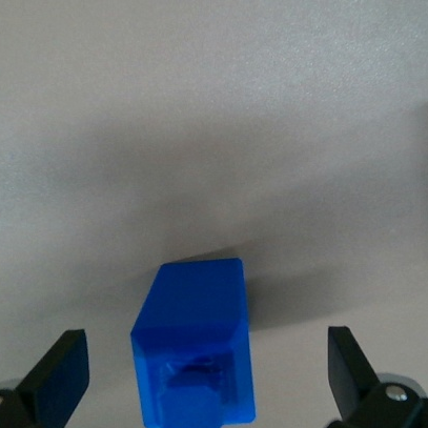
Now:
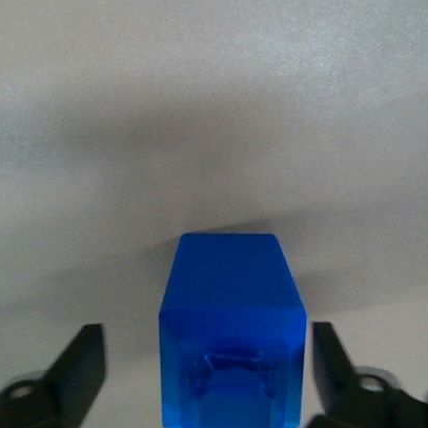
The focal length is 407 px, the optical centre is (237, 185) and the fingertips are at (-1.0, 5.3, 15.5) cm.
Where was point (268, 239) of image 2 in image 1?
[232, 263]
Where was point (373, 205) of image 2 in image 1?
[322, 226]
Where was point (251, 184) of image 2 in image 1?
[216, 217]
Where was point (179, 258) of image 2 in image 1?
[155, 285]
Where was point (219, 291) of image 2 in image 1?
[180, 311]
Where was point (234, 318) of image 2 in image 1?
[189, 331]
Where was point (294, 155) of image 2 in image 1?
[255, 188]
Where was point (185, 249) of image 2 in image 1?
[161, 278]
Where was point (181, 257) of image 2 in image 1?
[157, 284]
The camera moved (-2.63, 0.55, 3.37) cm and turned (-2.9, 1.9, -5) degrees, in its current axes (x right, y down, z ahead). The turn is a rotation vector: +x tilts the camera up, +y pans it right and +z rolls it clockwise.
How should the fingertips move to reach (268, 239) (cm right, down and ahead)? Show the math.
Match in image 1: (232, 263)
Lens distortion: small
With the camera's turn undone = (232, 263) rotated by (2.9, -1.9, 5) degrees = (213, 241)
Disparity in x = 213 - 268 = -55 px
Pixels from centre = 213 - 237 = -24 px
Depth = (focal length * move right - pixels from centre * move ahead) / disparity = (407 * (-2.63) - (-24) * 3.37) / (-55) = (-1070.41 - (-80.88)) / (-55) = -989.53 / (-55) = 18.0 cm
Right of the camera = (x - centre x) * depth / focal length = (268 - 237) * 18.0 / 407 = 1.4 cm
Down from the camera = (y - centre y) * depth / focal length = (239 - 185) * 18.0 / 407 = 2.4 cm
From the fingertips = (right, down, depth) - fingertips = (1.4, 2.4, 18.0) - (-1.0, 5.3, 15.5) = (2.4, -2.9, 2.5) cm
If I closed now, would that point be between the fingertips? no
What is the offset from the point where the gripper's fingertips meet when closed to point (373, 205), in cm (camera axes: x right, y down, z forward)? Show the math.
Match in image 1: (322, 226)
Lens distortion: small
With the camera's turn undone = (322, 226) rotated by (2.9, -1.9, 5) degrees = (305, 212)
Disparity in x = 305 - 373 = -68 px
Pixels from centre = 305 - 237 = 68 px
Depth = (focal length * move right - pixels from centre * move ahead) / disparity = (407 * (-2.63) - 68 * 3.37) / (-68) = (-1070.41 - 229.16) / (-68) = -1299.57 / (-68) = 19.1 cm
Right of the camera = (x - centre x) * depth / focal length = (373 - 237) * 19.1 / 407 = 6.4 cm
Down from the camera = (y - centre y) * depth / focal length = (205 - 185) * 19.1 / 407 = 0.9 cm
From the fingertips = (right, down, depth) - fingertips = (6.4, 0.9, 19.1) - (-1.0, 5.3, 15.5) = (7.4, -4.4, 3.6) cm
If I closed now, would that point be between the fingertips? no
